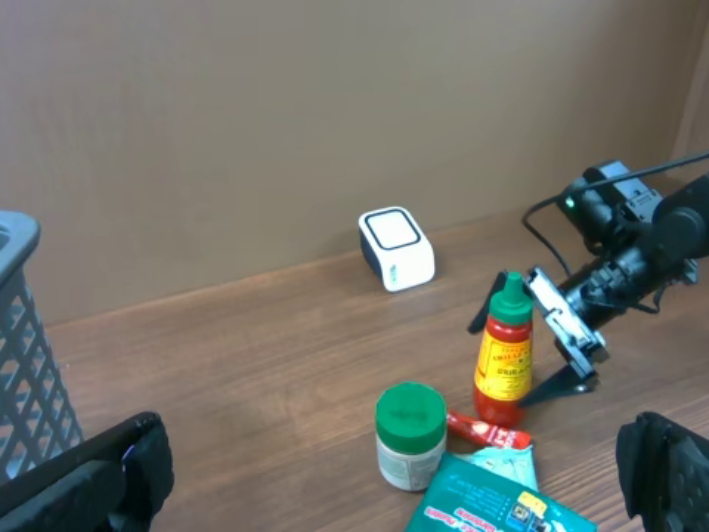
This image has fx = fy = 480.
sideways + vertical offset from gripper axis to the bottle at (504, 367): right: 10.2 cm, down: 22.6 cm
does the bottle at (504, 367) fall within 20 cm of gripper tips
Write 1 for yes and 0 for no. 0
